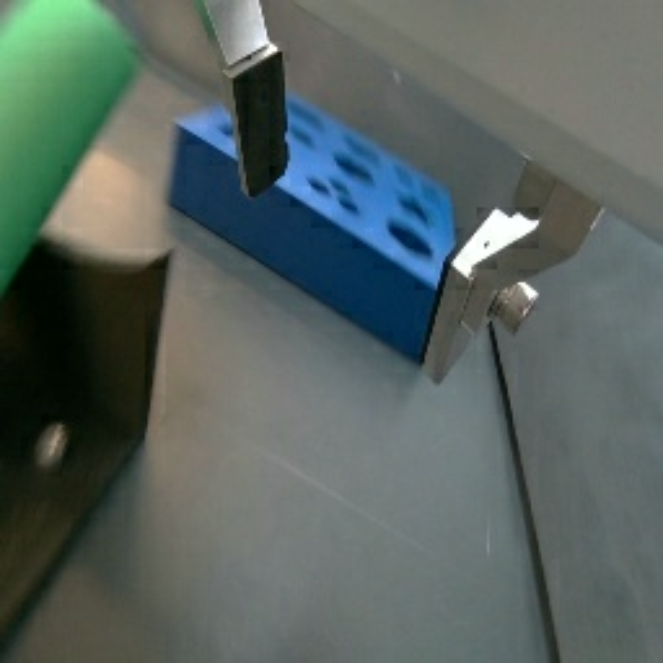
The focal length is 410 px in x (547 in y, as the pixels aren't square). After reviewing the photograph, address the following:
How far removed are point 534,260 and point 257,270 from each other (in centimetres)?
24.1

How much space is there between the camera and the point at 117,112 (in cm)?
39.2

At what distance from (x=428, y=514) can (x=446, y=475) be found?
3.2 centimetres

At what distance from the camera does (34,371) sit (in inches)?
6.86

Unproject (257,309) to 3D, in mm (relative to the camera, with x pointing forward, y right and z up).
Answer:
(280, -46, 11)

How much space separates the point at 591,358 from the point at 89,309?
334 millimetres

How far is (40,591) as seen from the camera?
13.4cm

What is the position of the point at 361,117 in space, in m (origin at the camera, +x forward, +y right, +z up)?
(0.518, 0.048, 0.206)

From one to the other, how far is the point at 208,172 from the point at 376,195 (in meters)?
0.15

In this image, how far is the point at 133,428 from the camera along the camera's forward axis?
0.18 metres

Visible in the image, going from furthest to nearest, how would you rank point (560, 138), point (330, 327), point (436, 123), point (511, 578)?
point (436, 123), point (330, 327), point (511, 578), point (560, 138)

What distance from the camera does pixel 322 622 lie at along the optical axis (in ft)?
0.54

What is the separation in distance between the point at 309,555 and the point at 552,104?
162 mm

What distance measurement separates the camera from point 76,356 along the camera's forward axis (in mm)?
169

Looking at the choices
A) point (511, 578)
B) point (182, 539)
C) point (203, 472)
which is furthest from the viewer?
point (511, 578)

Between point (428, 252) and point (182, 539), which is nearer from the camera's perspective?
point (182, 539)

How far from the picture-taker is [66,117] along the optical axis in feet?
0.47

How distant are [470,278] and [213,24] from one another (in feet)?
0.33

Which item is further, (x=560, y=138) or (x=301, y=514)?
(x=301, y=514)

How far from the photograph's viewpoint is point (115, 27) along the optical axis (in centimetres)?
15.5

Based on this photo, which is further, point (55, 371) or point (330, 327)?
point (330, 327)

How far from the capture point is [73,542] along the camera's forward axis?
14.7 centimetres

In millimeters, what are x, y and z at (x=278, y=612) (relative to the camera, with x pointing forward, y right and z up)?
(160, -18, -84)
